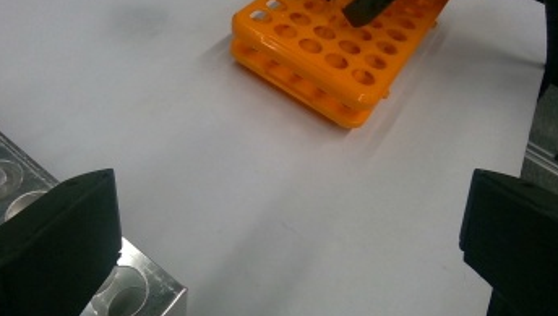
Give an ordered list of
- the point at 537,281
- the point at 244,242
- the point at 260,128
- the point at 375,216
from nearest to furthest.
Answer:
the point at 537,281 → the point at 244,242 → the point at 375,216 → the point at 260,128

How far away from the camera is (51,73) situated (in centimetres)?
25.6

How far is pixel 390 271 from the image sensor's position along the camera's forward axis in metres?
0.228

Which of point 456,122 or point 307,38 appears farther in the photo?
point 456,122

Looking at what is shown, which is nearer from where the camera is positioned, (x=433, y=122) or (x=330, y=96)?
(x=330, y=96)

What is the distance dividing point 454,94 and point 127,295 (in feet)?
1.083

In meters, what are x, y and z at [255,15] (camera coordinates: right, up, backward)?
(-0.018, 0.110, -0.269)

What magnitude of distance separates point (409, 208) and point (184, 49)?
0.223 m

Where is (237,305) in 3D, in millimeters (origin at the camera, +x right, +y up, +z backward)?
(-23, -83, -196)

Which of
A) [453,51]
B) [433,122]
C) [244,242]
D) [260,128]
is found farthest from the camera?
[453,51]

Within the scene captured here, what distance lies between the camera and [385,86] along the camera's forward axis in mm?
254

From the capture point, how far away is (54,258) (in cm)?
6.2

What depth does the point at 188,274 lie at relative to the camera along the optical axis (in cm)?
19.9

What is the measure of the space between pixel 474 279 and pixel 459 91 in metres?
0.185

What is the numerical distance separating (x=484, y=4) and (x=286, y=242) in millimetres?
419

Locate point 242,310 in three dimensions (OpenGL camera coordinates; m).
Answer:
(-0.021, -0.085, -0.195)

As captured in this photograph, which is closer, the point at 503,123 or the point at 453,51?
the point at 503,123

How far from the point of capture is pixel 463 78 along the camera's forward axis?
358mm

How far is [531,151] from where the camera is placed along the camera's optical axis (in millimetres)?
1307

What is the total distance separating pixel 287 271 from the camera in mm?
214

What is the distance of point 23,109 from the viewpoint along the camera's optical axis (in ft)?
0.766

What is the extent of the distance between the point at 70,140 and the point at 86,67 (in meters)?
0.071

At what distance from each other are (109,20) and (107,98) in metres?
0.092
